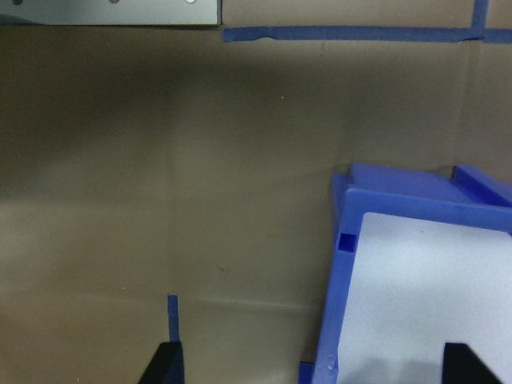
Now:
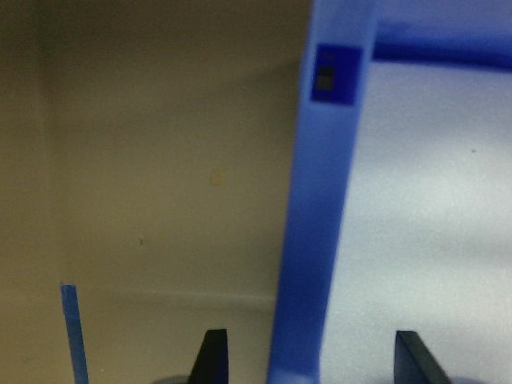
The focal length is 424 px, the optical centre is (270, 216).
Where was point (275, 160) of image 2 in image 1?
[308, 225]
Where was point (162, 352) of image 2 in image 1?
[231, 339]
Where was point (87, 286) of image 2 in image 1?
[185, 296]
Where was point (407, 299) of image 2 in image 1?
[387, 310]
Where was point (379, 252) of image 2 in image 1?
[370, 281]
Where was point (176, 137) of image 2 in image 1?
[248, 209]
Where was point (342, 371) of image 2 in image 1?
[346, 353]
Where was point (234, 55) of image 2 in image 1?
[285, 164]
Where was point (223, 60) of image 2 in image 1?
[279, 167]
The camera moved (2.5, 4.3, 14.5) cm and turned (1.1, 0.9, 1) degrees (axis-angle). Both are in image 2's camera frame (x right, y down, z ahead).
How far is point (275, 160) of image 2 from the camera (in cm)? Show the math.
Match in image 1: (308, 225)
Lens distortion: small
With the camera's turn undone = (308, 225) rotated by (-1.1, -0.9, -1) degrees = (302, 233)
Disparity in y = 233 - 160 = 73 px
Pixels from centre = 233 - 216 = 17 px
Depth = (focal length · move down - pixels from centre · move ahead) / disparity = (424 · 4.3 - 17 · 14.5) / 73 = (1823.2 - 246.5) / 73 = 1576.7 / 73 = 21.6 cm
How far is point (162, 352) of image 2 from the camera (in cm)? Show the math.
Match in image 1: (231, 339)
Lens distortion: small
With the camera's turn undone = (231, 339) rotated by (-1.1, -0.9, -1) degrees = (226, 349)
Disparity in x = 226 - 162 = 64 px
Pixels from centre = 226 - 270 = -44 px
Depth = (focal length · move right - pixels from centre · move ahead) / disparity = (424 · 2.5 - (-44) · 14.5) / 64 = (1060 - (-638)) / 64 = 1698 / 64 = 26.5 cm
